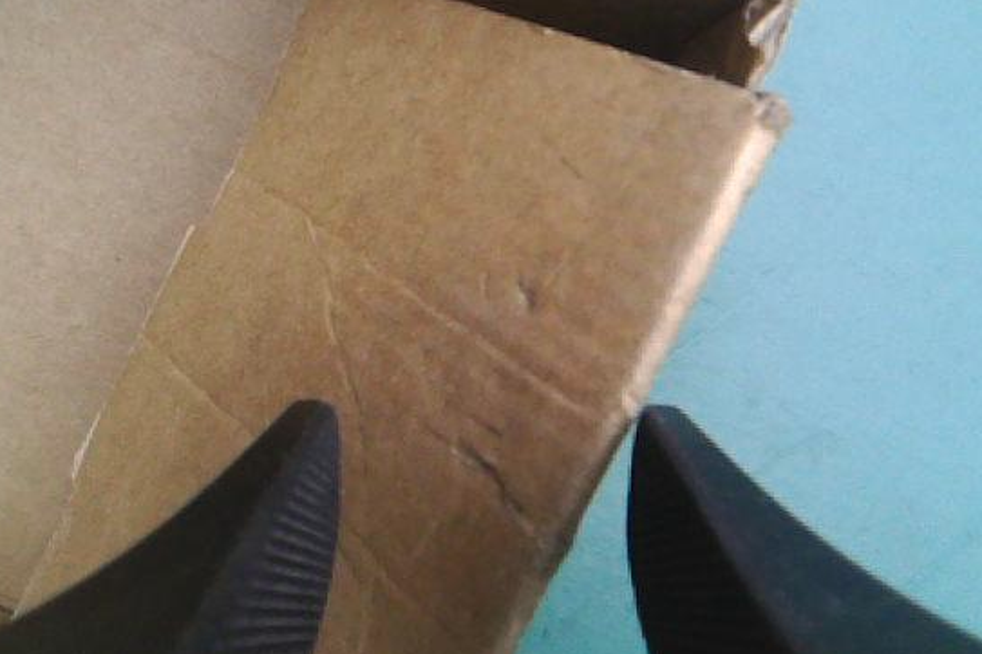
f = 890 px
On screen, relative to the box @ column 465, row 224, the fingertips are lower.
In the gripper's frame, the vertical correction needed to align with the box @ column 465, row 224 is 3 centimetres up.
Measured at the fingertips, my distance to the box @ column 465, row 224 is 4 centimetres.
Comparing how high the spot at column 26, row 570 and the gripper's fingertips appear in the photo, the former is lower.
